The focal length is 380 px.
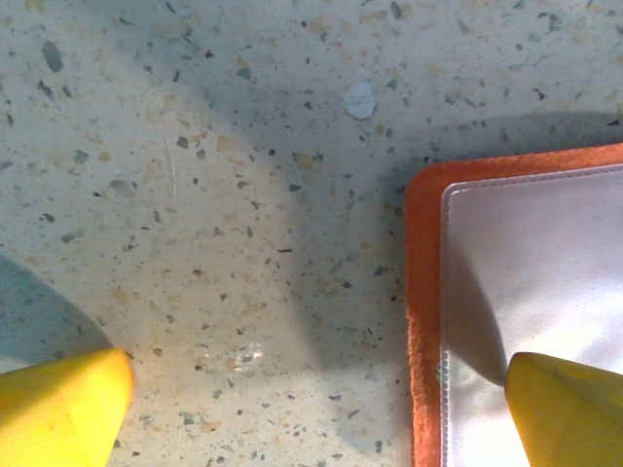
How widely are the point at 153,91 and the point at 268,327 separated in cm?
6.0

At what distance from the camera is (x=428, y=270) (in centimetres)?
9.3

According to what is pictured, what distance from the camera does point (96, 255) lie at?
86 mm

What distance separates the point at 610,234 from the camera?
0.094 meters

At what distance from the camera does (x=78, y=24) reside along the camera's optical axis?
75 millimetres

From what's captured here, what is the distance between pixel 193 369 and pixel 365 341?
45 millimetres

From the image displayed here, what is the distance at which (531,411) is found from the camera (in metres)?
0.083

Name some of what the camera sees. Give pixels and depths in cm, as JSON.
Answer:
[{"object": "card holder", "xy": [424, 292], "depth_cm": 9.4}]

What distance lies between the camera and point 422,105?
86 millimetres

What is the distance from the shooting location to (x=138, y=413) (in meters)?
0.097

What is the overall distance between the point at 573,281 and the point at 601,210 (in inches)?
0.74

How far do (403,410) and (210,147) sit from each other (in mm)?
87

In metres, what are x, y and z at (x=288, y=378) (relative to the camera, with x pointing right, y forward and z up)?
(-0.006, 0.100, -0.038)

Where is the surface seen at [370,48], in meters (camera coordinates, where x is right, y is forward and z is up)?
(0.013, 0.082, 0.040)

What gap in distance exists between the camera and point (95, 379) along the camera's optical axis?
0.081m

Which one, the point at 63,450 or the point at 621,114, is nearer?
the point at 63,450
